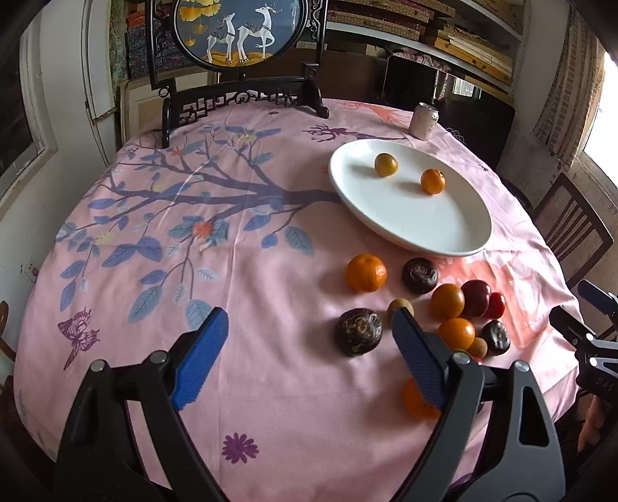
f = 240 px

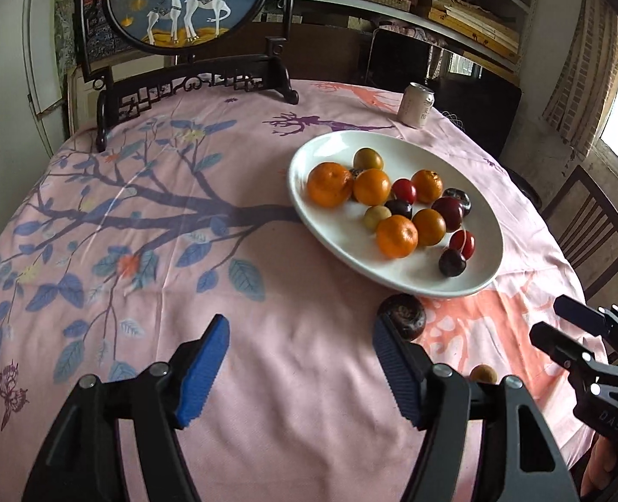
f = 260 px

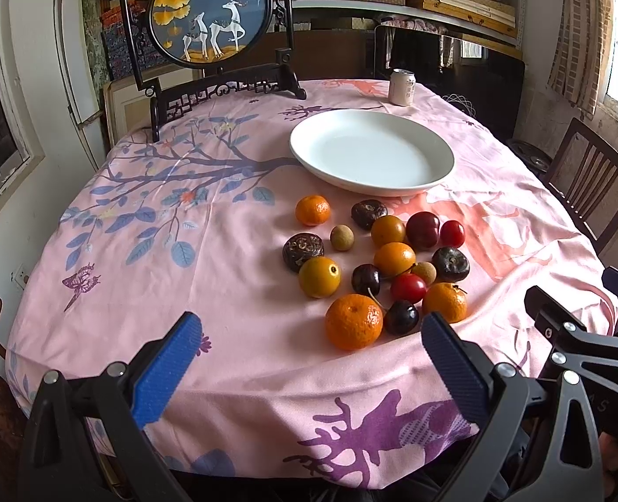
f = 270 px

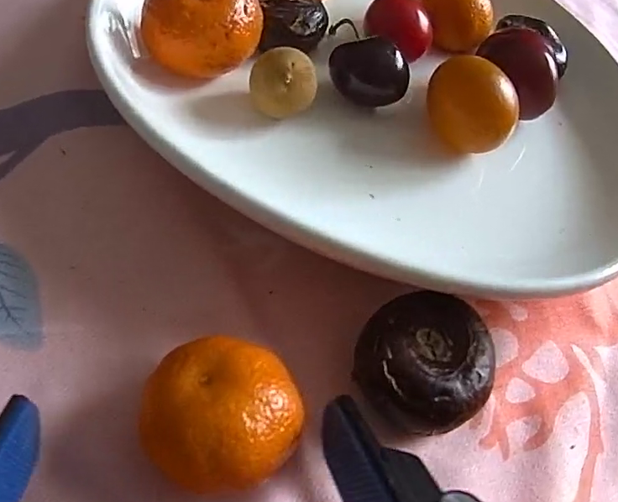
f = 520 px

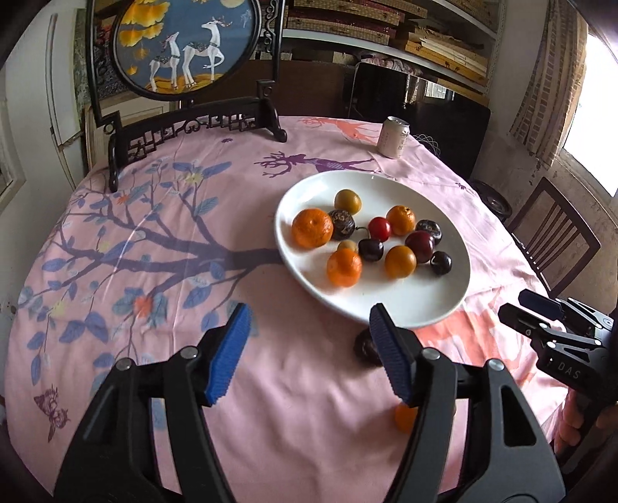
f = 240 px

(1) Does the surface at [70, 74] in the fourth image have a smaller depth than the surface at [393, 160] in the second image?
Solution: Yes.
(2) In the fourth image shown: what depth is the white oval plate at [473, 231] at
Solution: 0.175 m.
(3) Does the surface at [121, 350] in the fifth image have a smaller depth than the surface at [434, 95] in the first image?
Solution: Yes.
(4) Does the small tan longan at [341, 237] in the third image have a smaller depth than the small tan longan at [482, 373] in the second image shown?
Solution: No.
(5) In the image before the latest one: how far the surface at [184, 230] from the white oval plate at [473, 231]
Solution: 0.098 m.
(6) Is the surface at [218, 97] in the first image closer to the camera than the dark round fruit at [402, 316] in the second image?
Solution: No.
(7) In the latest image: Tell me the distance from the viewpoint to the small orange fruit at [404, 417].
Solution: 0.144 m.
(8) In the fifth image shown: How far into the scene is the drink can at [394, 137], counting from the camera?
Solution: 0.467 m.
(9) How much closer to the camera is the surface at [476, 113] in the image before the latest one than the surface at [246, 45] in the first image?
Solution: 0.190 m.
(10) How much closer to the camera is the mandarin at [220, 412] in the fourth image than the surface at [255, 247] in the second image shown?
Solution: 0.126 m.
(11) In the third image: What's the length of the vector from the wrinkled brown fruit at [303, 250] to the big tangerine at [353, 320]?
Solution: 0.091 m.
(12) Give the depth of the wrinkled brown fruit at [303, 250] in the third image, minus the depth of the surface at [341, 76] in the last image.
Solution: -0.699 m.
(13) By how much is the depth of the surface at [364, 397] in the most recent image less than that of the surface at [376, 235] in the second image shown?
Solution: 0.054 m.
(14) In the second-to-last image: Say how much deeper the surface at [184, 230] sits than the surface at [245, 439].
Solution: 0.055 m.
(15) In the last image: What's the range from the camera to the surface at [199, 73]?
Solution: 0.339 m.
